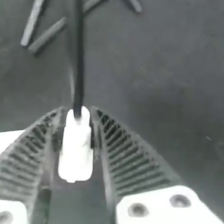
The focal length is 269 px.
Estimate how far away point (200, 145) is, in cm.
18.7
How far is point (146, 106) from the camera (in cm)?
18.7
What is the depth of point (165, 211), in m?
0.07
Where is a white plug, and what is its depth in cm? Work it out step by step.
Position in the image: (75, 146)
Endpoints: (62, 143), (90, 145)
Size in pixels = sqrt((90 - 62)**2 + (145 - 143)**2) = 28 px
True size ~ 1.3 cm
Distance = focal length * true size / size in pixels = 269 * 1.3 / 28 = 12.5 cm
